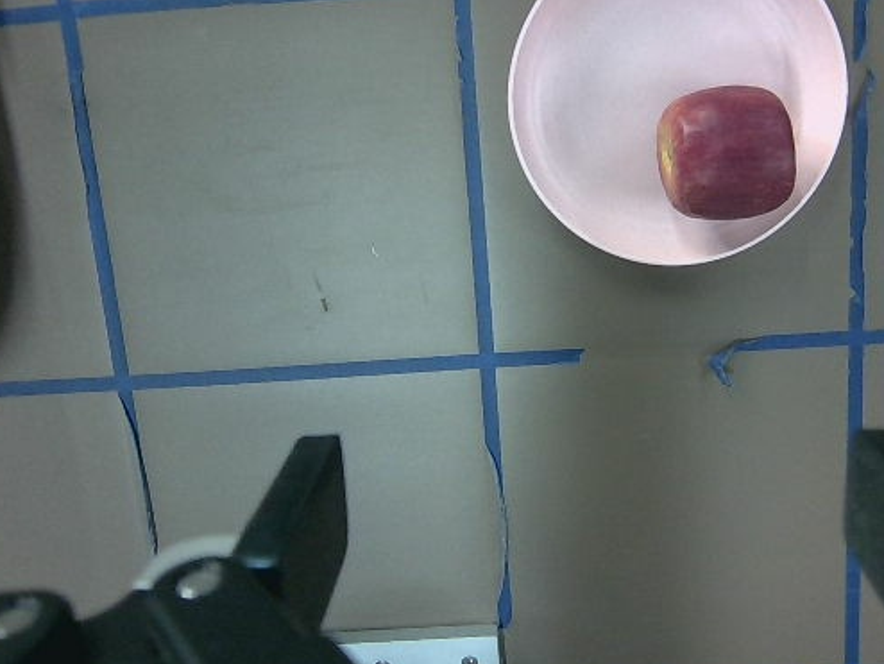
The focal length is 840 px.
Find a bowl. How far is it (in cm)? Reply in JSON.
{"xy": [675, 8], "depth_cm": 49.5}
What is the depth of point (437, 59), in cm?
50.6
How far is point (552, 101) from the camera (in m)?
0.50
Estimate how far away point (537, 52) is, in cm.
49.1
